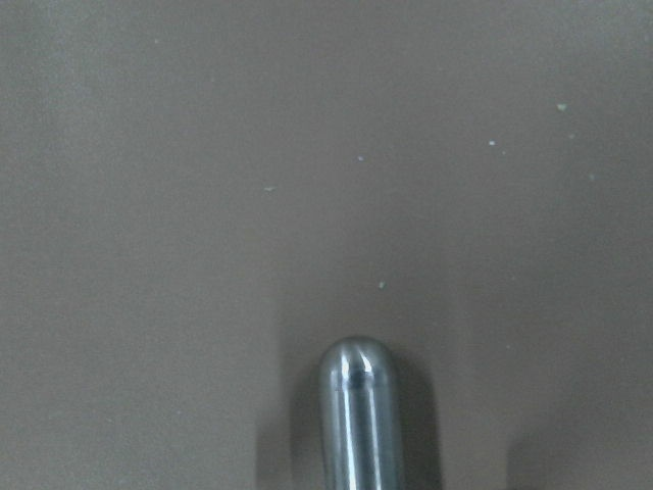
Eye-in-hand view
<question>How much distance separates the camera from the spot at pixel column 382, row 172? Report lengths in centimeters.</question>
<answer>Around 15.7 cm</answer>
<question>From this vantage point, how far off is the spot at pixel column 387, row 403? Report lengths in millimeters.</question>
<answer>Around 140 mm</answer>
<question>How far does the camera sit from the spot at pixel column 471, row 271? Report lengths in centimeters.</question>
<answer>Around 15.3 cm</answer>
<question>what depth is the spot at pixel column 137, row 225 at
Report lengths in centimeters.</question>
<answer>Around 16.3 cm</answer>
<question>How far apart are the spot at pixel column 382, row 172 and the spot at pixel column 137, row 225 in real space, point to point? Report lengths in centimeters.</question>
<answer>Around 8.5 cm</answer>
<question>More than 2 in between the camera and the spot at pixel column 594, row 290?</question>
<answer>Yes</answer>
